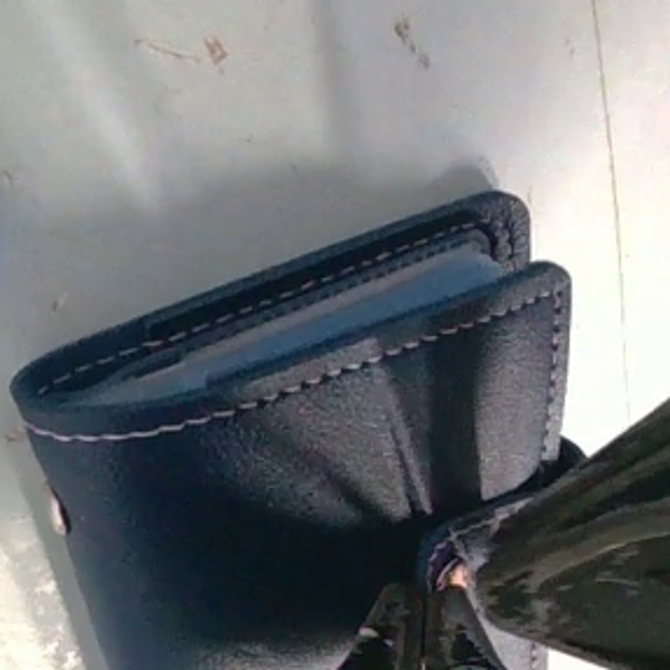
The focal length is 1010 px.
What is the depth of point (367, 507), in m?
0.135
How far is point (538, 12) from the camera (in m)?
0.135
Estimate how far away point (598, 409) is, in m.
0.184
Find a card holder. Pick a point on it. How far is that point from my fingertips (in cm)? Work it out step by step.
Where the fingertips would meet: at (425, 609), depth ≈ 14.9 cm
Card holder: at (260, 477), depth ≈ 12.2 cm
Ahead = object depth − fingertip depth = 12.2 − 14.9 = -2.7 cm
Right of the fingertips ≈ -2.0 cm
Down from the fingertips ≈ -1.9 cm
Distance = √(ahead² + right² + down²) = √((-2.7)² + (-2.0)² + (-1.9)²) = 3.9 cm
